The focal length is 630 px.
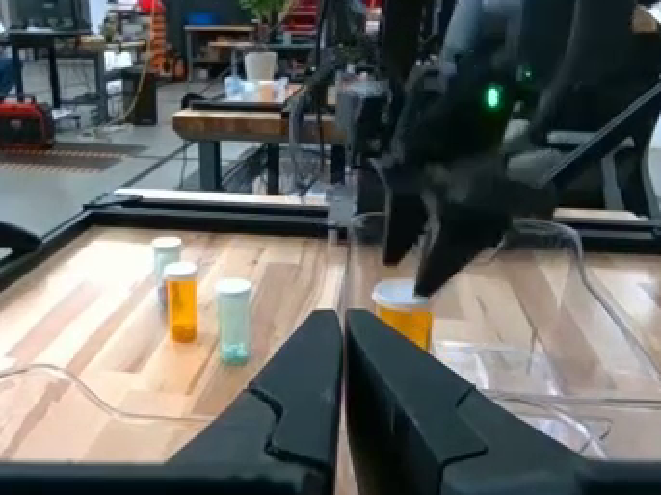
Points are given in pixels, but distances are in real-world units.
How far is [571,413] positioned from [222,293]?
0.846 ft

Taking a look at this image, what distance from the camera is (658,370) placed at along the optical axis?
492mm

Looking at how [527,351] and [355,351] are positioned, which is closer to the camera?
[355,351]

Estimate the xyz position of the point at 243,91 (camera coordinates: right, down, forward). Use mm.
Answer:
(-294, -527, 2078)

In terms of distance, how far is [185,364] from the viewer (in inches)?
18.75

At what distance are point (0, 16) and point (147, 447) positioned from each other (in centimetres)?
541.2

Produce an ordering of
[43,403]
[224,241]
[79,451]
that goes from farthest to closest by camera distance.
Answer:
[224,241]
[43,403]
[79,451]

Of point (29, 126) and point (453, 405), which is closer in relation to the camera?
point (453, 405)

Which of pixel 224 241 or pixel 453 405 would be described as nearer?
pixel 453 405

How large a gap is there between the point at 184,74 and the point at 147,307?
4.800 m

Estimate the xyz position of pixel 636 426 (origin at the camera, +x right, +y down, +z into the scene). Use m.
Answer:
(0.202, 0.118, 0.426)

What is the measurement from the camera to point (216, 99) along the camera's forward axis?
6.576 ft

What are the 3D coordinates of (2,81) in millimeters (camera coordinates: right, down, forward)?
(-2681, -1358, 4898)

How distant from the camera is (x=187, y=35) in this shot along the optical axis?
478.6 cm

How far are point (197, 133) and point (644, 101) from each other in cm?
132.2

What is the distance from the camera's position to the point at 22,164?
4.511 meters

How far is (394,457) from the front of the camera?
7.3 centimetres

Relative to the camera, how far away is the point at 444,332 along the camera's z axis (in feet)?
1.790

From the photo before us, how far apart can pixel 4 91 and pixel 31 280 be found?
5154mm

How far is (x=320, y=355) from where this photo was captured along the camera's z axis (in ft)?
0.279

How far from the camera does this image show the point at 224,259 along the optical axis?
69.3 centimetres

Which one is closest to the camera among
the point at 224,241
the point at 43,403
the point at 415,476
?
the point at 415,476

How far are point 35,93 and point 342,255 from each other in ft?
17.464
